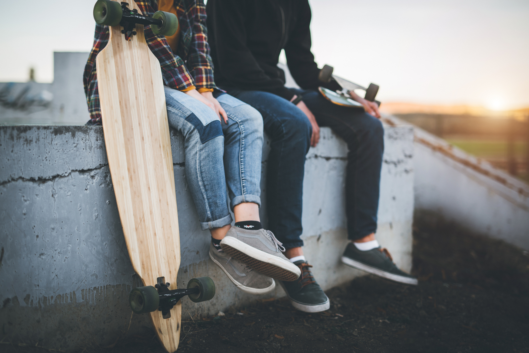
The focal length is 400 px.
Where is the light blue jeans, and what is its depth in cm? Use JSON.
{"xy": [218, 153], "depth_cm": 107.0}
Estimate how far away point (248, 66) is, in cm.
134.7
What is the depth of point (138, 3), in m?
1.160
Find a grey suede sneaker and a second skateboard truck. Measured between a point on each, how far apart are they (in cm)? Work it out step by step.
Grey suede sneaker: at (260, 253), depth ≈ 103.7 cm
Second skateboard truck: at (168, 296), depth ≈ 98.5 cm
Offset in the image plane ≈ 24.3 cm
Depth offset = 103.7 - 98.5 = 5.2 cm
Straight-line distance = sqrt(offset in the image plane^2 + depth offset^2) = sqrt(24.3^2 + 5.2^2) = 24.9 cm
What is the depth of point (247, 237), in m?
1.053
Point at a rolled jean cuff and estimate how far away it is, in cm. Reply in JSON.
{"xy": [216, 223], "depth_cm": 107.9}
